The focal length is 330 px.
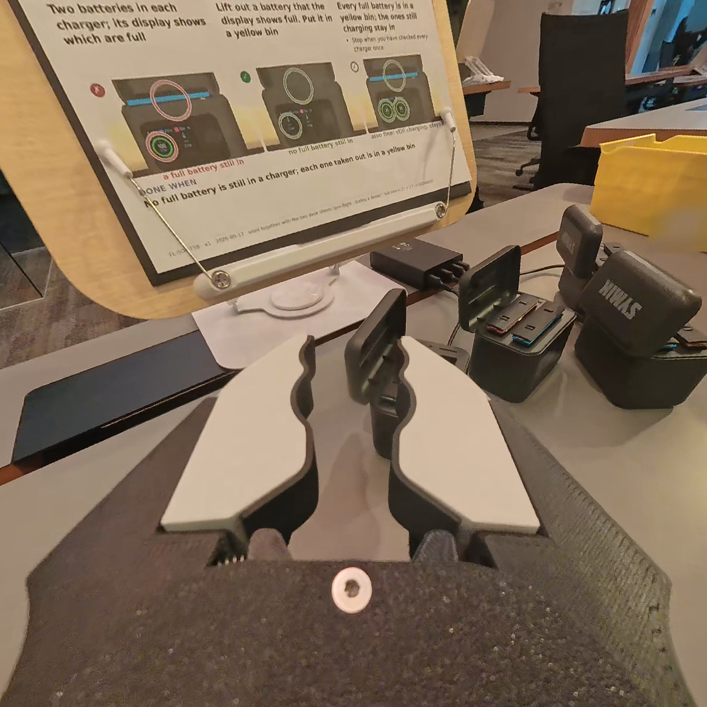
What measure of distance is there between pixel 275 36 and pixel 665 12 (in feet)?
22.518

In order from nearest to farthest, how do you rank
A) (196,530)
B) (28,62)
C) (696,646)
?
(196,530) < (696,646) < (28,62)

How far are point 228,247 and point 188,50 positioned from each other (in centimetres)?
11.6

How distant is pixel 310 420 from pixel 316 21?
28.8 cm

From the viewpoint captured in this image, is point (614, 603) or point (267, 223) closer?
point (614, 603)

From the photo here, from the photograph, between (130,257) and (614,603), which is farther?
(130,257)

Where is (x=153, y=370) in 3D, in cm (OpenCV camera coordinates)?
(-19.3, 1.7, 32.0)

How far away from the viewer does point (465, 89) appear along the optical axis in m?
1.681

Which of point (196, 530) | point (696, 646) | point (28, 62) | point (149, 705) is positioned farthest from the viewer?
point (28, 62)

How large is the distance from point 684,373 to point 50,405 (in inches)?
19.20

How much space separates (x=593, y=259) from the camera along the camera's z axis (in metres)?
0.280

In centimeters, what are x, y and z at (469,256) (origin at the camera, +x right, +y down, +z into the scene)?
(16.1, -13.3, 45.9)

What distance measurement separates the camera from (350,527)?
187 millimetres

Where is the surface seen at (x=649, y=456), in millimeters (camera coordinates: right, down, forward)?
(187, 66, 204)

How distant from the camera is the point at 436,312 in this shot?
14.08 inches

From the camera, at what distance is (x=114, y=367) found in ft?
1.080

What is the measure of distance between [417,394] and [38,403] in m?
0.362

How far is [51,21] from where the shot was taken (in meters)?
0.180

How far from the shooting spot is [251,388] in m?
0.095

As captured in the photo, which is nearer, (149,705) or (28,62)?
(149,705)

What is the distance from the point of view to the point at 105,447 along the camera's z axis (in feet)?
0.822

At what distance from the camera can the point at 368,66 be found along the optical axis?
0.262 meters

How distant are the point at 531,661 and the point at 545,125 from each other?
1.395 meters
